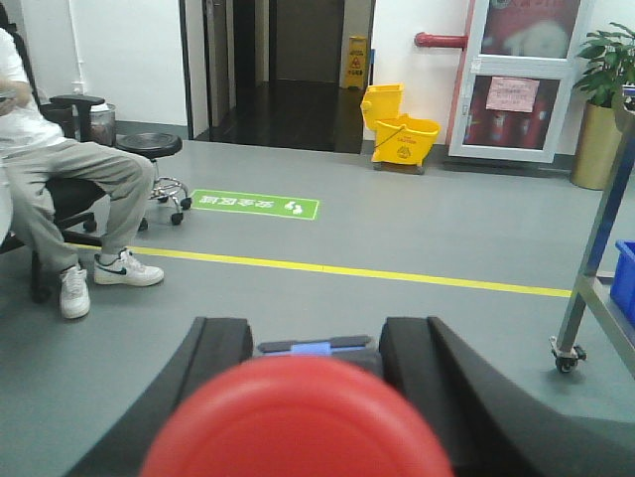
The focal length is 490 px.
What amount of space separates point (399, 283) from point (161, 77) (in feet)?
8.236

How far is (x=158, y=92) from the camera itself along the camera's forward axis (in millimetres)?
3663

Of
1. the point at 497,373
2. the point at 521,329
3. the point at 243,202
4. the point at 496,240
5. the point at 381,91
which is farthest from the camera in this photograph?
the point at 381,91

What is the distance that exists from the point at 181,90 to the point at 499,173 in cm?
237.1

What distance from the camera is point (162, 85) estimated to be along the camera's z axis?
11.936 feet

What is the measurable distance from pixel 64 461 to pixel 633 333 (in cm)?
149.3

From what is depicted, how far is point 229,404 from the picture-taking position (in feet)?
0.230

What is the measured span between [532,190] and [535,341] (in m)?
1.606

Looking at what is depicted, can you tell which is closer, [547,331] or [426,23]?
[547,331]

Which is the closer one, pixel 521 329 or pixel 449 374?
pixel 449 374

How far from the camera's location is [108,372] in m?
1.574

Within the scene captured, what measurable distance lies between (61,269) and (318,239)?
1133 millimetres

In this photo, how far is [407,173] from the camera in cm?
335.2

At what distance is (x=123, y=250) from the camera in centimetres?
201.7

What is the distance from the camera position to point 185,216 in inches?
103.20

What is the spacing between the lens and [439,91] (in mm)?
3387

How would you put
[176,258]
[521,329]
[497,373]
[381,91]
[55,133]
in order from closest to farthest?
[497,373], [521,329], [55,133], [176,258], [381,91]

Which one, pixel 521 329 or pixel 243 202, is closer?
pixel 521 329

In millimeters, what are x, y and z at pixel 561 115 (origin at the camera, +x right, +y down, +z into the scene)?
(1569, -692, 3184)

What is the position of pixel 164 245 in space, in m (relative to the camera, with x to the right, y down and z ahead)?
(-0.725, 0.109, 2.319)

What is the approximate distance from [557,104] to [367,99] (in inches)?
47.48

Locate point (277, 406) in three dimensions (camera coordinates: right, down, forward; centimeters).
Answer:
(-0.6, 2.6, 7.0)

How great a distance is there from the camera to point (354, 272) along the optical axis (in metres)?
2.164
